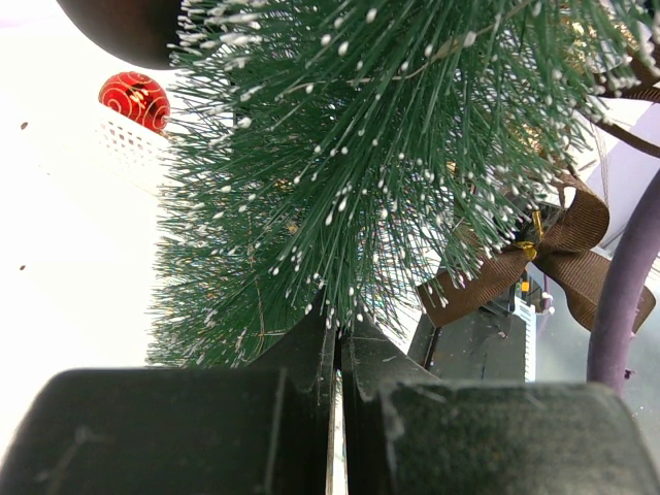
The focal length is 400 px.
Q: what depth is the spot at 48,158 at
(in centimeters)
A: 43.7 cm.
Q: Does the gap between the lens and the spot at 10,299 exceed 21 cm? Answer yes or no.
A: Yes.
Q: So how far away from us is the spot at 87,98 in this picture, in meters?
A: 0.531 m.
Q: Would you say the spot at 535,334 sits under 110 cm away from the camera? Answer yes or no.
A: Yes.
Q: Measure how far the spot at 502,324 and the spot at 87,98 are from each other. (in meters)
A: 0.626 m.
